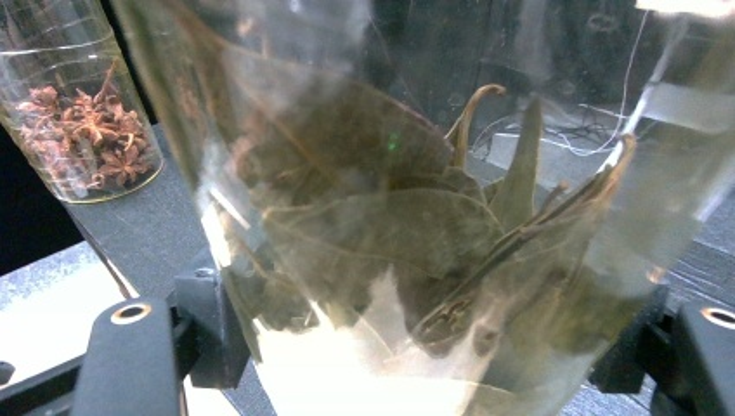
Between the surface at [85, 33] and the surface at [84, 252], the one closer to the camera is the surface at [85, 33].
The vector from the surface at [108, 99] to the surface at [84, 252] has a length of 127 cm.
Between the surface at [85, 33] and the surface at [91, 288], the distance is 115 cm.
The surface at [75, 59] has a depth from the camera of 20 cm.
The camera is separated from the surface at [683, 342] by 6 cm.
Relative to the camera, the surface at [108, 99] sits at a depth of 21 cm.
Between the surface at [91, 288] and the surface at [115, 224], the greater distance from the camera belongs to the surface at [91, 288].
